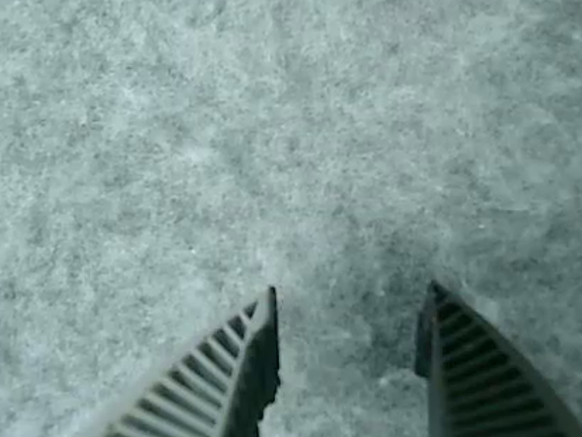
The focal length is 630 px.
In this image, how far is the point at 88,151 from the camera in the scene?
17.6cm

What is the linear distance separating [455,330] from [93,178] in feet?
0.339

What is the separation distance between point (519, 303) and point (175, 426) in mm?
82

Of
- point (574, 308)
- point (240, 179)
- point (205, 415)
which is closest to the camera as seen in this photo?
point (205, 415)

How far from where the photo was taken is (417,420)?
0.135m

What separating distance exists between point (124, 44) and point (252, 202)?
0.060 metres

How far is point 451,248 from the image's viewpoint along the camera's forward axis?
0.464 feet

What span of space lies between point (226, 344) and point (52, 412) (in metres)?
0.078

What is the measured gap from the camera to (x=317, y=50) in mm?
162

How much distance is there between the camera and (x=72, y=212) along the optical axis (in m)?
0.173

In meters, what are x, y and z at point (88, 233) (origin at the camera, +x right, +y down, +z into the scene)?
(-0.053, 0.004, 0.171)

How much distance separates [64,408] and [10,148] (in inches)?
2.86

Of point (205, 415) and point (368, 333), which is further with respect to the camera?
point (368, 333)

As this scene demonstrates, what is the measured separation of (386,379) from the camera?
5.49 inches

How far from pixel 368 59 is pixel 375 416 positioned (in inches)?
3.34

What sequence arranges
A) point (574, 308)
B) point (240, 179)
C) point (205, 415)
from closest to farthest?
point (205, 415) → point (574, 308) → point (240, 179)

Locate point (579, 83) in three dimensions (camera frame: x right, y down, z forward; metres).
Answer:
(0.065, -0.030, 0.141)

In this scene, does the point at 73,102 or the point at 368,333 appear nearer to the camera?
the point at 368,333

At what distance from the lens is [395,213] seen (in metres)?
0.147

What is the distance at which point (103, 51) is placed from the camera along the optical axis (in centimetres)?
18.1

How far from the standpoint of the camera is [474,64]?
0.149 meters

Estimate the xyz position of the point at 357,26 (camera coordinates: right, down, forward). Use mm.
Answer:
(17, -48, 160)

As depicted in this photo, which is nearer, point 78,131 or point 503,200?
point 503,200
